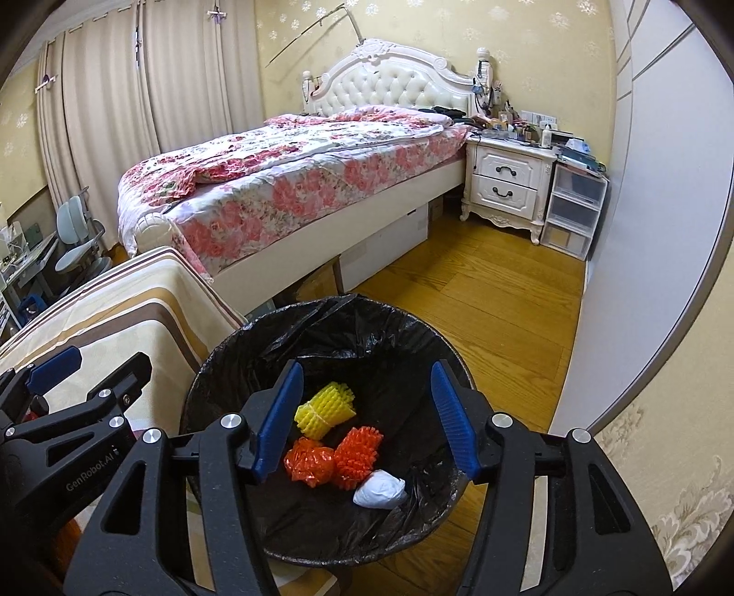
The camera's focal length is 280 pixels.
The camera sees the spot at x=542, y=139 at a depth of 127.2 centimetres.
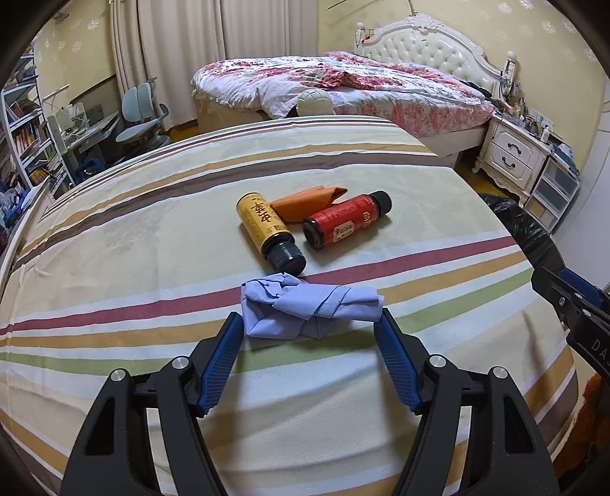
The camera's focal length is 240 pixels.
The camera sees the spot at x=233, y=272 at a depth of 14.7 centimetres.
